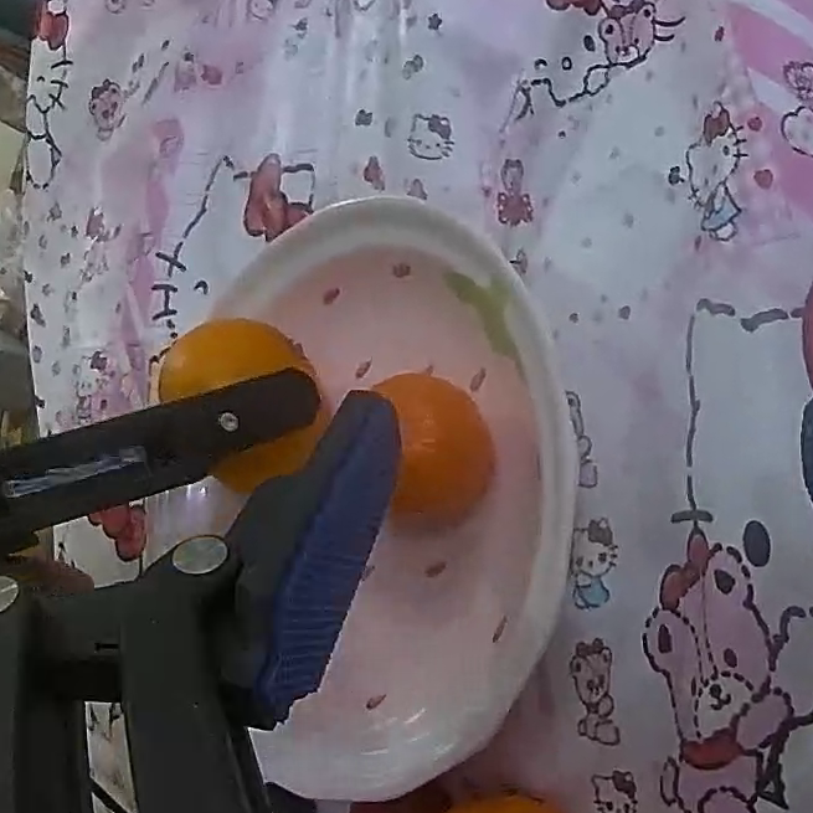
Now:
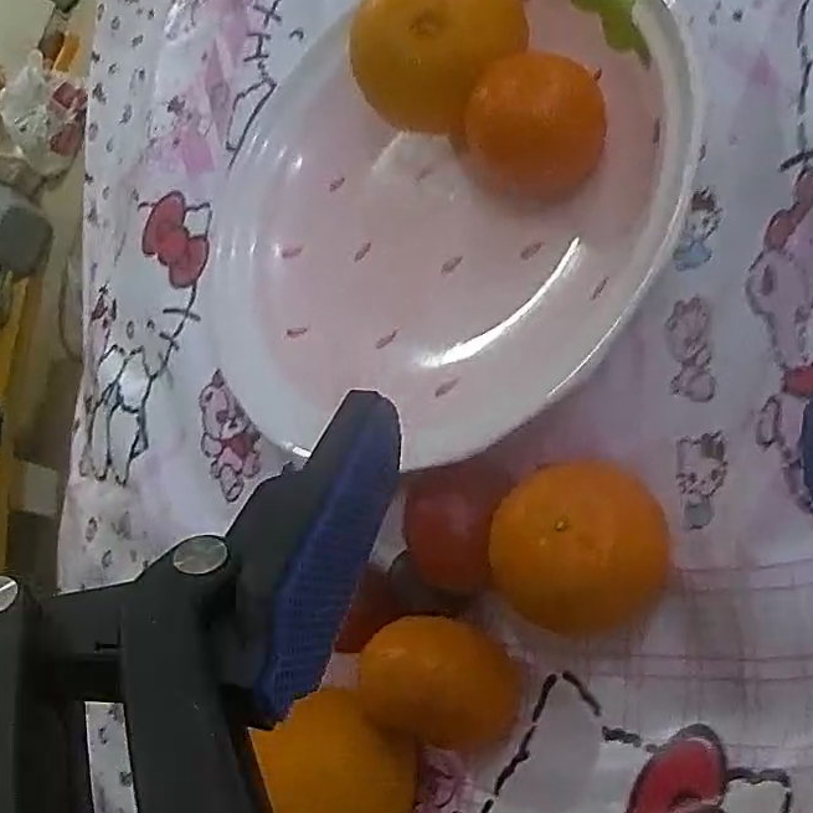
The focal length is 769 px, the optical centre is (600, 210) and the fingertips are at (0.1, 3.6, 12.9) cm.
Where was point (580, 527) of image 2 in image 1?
out of view
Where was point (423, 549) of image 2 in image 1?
out of view
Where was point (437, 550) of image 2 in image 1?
out of view
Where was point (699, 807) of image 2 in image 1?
out of view
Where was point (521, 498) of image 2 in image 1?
out of view
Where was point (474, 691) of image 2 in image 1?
out of view
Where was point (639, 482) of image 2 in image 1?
[560, 808]
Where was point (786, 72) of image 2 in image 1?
[676, 399]
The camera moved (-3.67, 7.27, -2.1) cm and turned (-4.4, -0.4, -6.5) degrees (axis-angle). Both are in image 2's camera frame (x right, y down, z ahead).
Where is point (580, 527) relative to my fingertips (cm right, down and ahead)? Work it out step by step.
Match in image 1: out of view, so can't triangulate
Depth by eye ≈ 16.5 cm
Right of the camera ≈ -0.5 cm
Down from the camera ≈ 7.3 cm
Offset = (right, down, depth) - fingertips = (-0.5, 7.3, 16.5) - (0.1, 3.6, 12.9) = (-0.6, 3.7, 3.6) cm
Is that point where the fingertips would close? no
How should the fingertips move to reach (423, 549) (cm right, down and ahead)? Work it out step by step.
Match in image 1: out of view, so can't triangulate
Depth by eye ≈ 18.9 cm
Right of the camera ≈ -4.8 cm
Down from the camera ≈ 9.1 cm
Offset = (right, down, depth) - fingertips = (-4.8, 9.1, 18.9) - (0.1, 3.6, 12.9) = (-4.9, 5.5, 6.0) cm
Is that point where the fingertips would close? no
